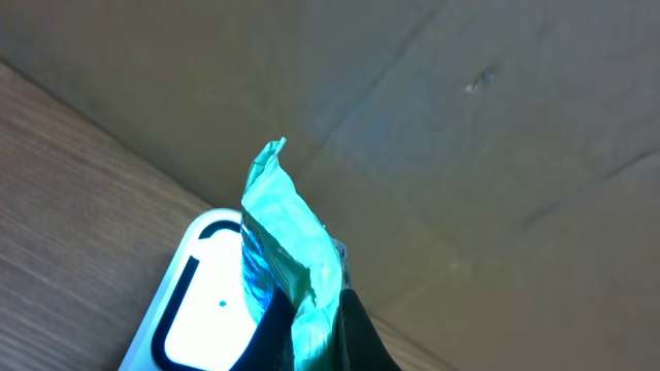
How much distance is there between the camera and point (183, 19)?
0.726ft

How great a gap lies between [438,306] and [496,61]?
0.719 feet

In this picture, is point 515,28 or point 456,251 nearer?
point 515,28

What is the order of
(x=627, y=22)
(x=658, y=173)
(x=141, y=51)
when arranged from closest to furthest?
(x=627, y=22) → (x=658, y=173) → (x=141, y=51)

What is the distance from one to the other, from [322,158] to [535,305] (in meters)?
0.209

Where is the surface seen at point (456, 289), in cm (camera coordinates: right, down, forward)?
(11.1, 9.0, 28.5)

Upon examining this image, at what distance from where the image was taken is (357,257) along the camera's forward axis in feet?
0.984

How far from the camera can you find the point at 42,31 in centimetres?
26.6

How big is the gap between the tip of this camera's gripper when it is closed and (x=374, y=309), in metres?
0.260

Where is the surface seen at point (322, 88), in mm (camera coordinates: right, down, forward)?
(-3, -63, 218)

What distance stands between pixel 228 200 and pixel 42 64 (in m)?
0.194

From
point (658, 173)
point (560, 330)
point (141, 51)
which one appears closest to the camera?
point (658, 173)

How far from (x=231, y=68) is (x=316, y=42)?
67mm

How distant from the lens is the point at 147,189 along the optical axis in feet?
0.917

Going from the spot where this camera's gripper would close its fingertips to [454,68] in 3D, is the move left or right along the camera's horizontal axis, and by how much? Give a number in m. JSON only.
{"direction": "right", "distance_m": 0.072}

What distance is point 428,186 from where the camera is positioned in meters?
0.235

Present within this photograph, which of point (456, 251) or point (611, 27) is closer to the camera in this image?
point (611, 27)

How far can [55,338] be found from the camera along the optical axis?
0.636ft

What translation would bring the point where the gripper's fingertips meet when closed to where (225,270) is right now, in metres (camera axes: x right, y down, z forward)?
(-0.057, 0.014, 0.093)

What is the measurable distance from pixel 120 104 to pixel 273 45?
0.163 m

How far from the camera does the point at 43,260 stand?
21.3 cm

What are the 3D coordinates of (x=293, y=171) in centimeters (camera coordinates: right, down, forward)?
(-2.7, -1.0, 26.6)

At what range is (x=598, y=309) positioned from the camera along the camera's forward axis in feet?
0.823

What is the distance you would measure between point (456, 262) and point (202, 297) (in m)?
0.192

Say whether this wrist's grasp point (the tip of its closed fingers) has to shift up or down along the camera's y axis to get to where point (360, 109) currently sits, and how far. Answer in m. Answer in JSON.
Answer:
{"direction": "up", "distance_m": 0.083}

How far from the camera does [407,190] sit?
243 millimetres
